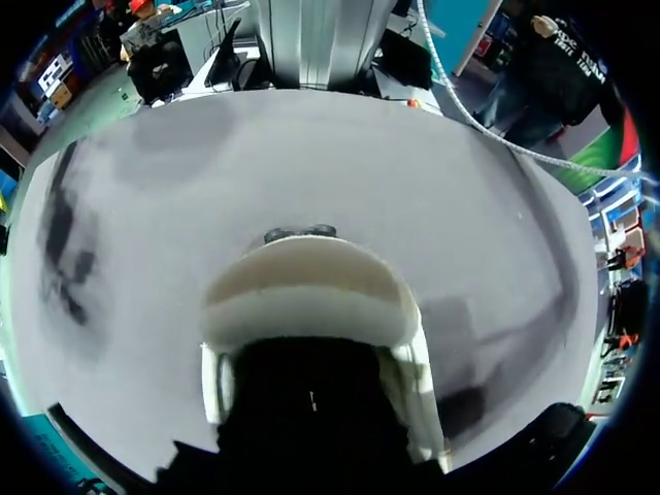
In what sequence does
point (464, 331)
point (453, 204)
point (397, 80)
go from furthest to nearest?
point (397, 80), point (453, 204), point (464, 331)

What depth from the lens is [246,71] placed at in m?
0.48

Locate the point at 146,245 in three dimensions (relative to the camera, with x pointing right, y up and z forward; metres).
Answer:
(-0.145, 0.001, 0.139)

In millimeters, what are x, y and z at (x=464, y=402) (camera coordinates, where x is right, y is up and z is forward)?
(132, -144, 129)

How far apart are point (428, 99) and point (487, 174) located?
1.748 ft

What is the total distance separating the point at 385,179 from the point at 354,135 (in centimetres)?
5.3

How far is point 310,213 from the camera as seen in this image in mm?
158

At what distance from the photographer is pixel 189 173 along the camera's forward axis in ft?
0.52

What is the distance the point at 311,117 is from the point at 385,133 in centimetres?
7.3

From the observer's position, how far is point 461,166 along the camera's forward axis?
18.8 cm

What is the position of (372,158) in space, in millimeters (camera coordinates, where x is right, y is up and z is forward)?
(45, 77, 176)

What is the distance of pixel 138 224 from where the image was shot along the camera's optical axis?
14.2cm

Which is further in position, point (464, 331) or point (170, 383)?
point (464, 331)

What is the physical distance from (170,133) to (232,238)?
15.2 centimetres

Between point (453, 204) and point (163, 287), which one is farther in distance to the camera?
point (453, 204)

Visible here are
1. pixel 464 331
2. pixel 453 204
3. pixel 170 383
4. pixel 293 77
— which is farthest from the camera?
pixel 293 77

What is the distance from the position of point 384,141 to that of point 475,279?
0.502 ft

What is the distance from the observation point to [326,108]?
18.8cm

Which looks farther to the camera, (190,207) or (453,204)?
(453,204)

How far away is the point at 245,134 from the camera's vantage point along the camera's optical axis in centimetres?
17.2

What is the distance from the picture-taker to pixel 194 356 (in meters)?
0.12

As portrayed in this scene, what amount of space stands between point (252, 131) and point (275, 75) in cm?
48.4

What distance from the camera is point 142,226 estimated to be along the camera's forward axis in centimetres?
14.2
